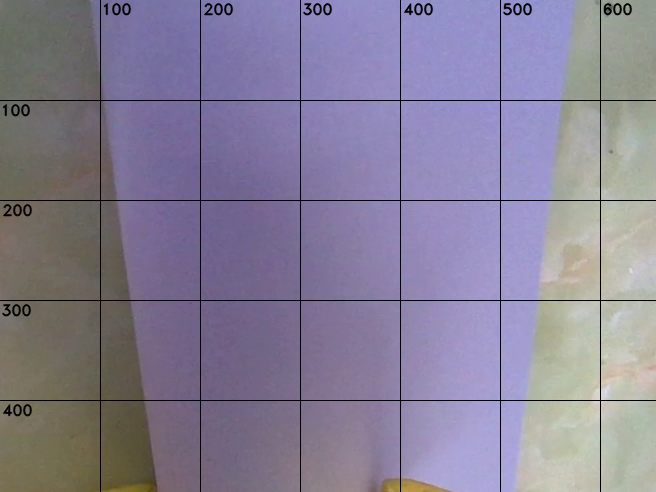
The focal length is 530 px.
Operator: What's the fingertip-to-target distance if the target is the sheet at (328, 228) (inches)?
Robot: about 1.8 in
